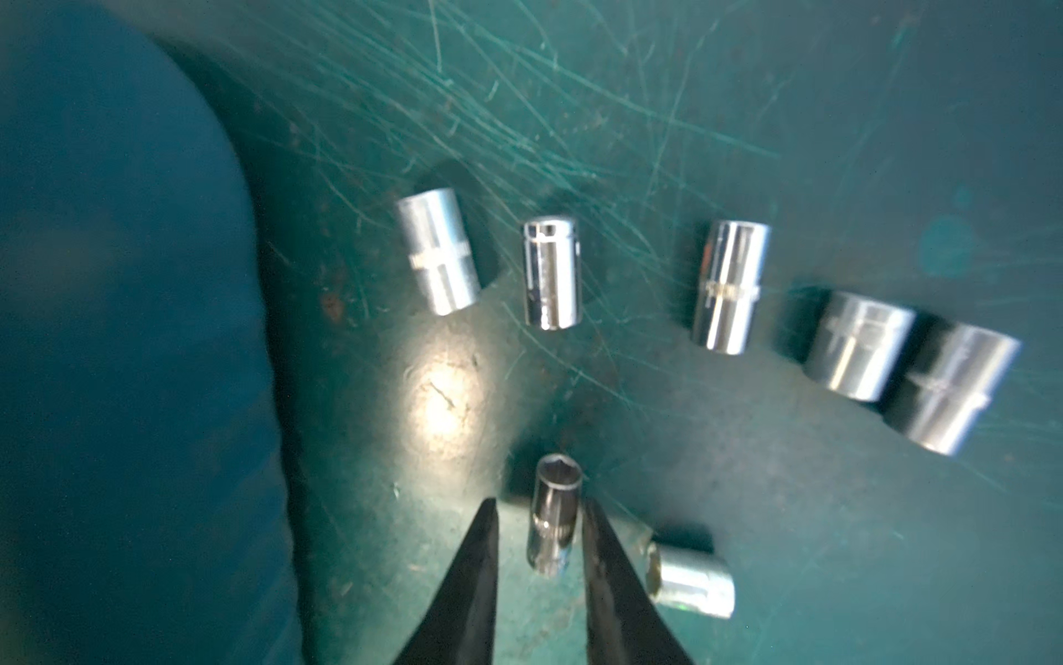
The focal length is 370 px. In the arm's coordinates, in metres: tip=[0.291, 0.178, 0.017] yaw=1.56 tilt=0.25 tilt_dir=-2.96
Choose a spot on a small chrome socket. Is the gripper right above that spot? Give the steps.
Small chrome socket: at (555, 513)
Where the gripper would land: (531, 536)
Offset right in the image ≈ 0.006 m
Offset up in the image ≈ 0.009 m
Image right, in the arm's axes = (cos(yaw), sin(yaw)) = (cos(1.56), sin(1.56)) = (0.011, 1.000)
Image up, in the arm's axes = (-sin(yaw), cos(yaw)) = (-1.000, 0.011)
Move = offset right * image right + offset up * image up = 0.006 * (0.011, 1.000) + 0.009 * (-1.000, 0.011) = (-0.009, 0.006) m
Goal = tip + move = (0.291, 0.178) + (-0.009, 0.006) = (0.282, 0.184) m
Length of the move = sqrt((-0.009)^2 + 0.006^2) = 0.011 m
Lined up (within 0.02 m)? 0.011 < 0.02, so yes
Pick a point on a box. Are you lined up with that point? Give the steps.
Box: at (114, 289)
Where the gripper would land: (531, 536)
Offset right in the image ≈ -0.062 m
Offset up in the image ≈ 0.062 m
Image right, in the arm's axes = (cos(yaw), sin(yaw)) = (cos(1.56), sin(1.56)) = (0.011, 1.000)
Image up, in the arm's axes = (-sin(yaw), cos(yaw)) = (-1.000, 0.011)
Move = offset right * image right + offset up * image up = -0.062 * (0.011, 1.000) + 0.062 * (-1.000, 0.011) = (-0.063, -0.061) m
Goal = tip + move = (0.291, 0.178) + (-0.063, -0.061) = (0.228, 0.117) m
Length of the move = sqrt((-0.063)^2 + (-0.061)^2) = 0.088 m
Lined up (within 0.02 m)? 0.088 >= 0.02, so no
